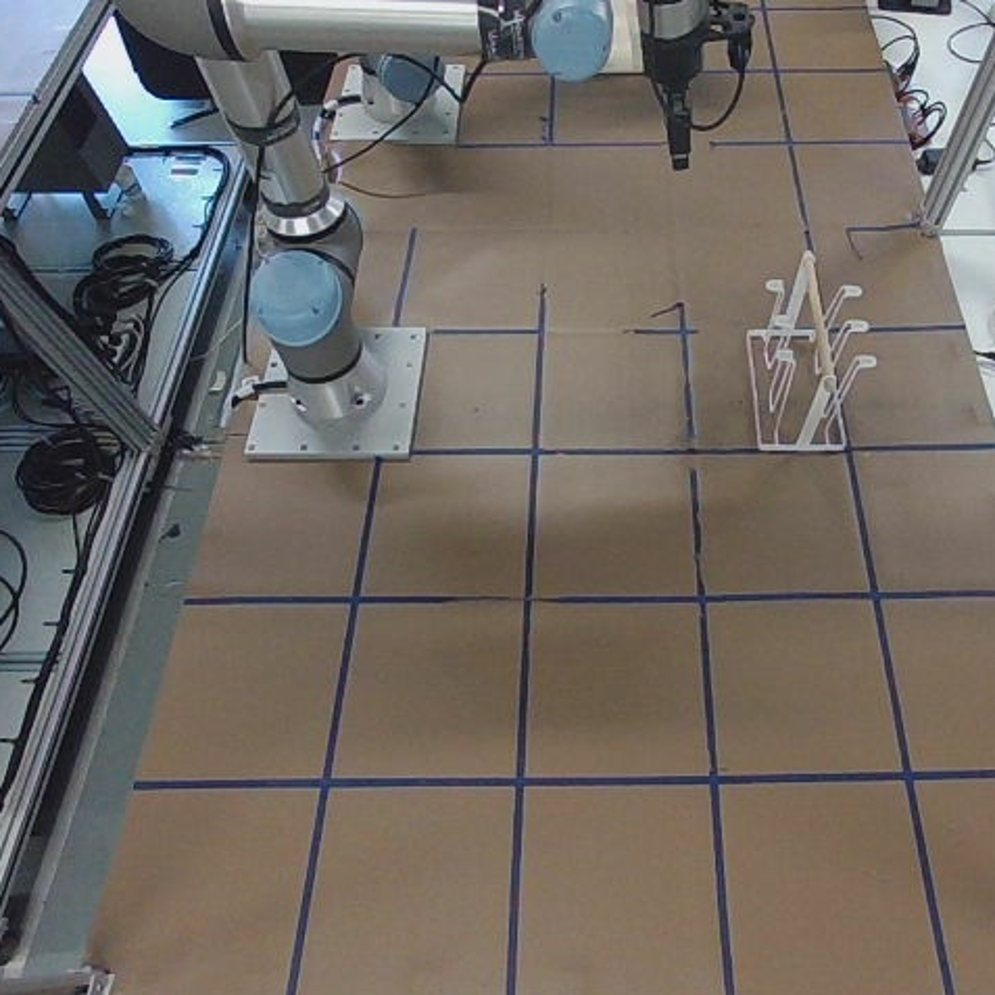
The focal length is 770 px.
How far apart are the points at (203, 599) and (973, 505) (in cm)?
110.3
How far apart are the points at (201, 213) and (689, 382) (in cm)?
193.3
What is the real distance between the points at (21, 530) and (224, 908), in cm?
143.6
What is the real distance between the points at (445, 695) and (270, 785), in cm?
23.2
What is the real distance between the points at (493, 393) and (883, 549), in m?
0.640
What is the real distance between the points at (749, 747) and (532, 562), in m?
0.381
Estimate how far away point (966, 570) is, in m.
1.078
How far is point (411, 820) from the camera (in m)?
0.928
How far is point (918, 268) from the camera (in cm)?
135.8
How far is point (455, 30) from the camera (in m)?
0.720
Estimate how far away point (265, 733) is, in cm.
97.7
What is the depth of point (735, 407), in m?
1.221
